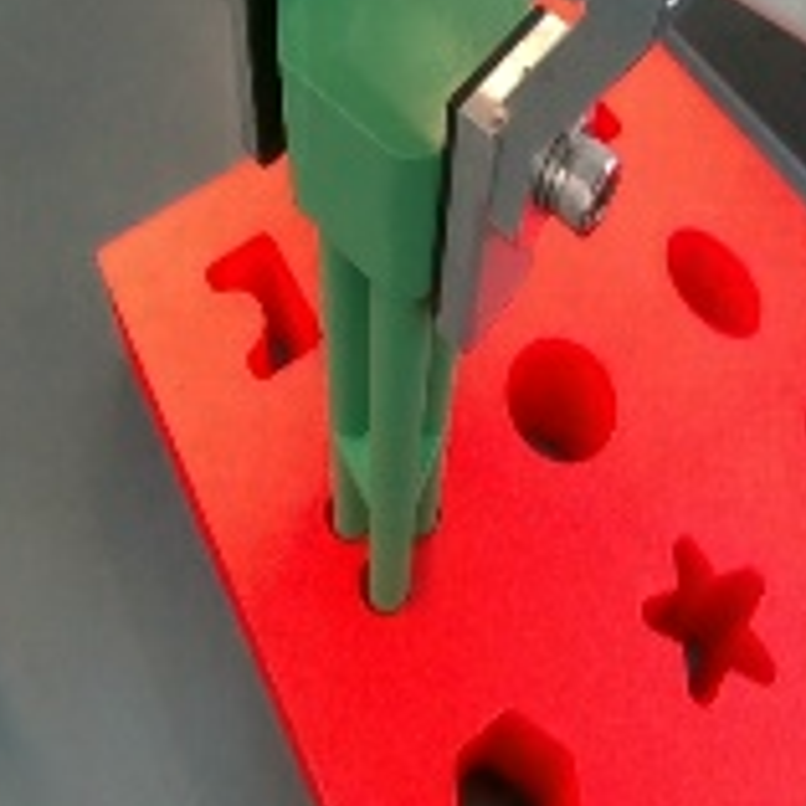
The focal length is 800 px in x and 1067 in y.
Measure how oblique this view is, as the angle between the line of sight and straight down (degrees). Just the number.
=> 30
